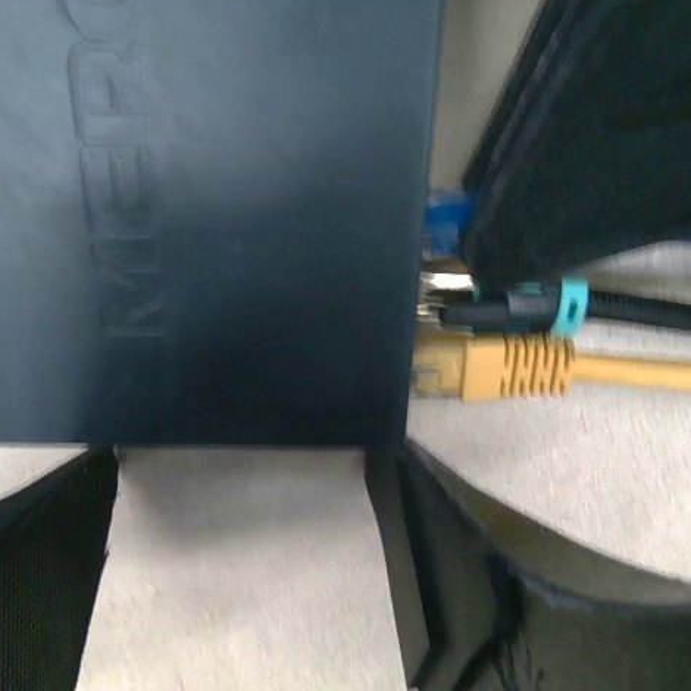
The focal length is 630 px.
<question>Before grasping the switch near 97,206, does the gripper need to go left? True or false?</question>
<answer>true</answer>
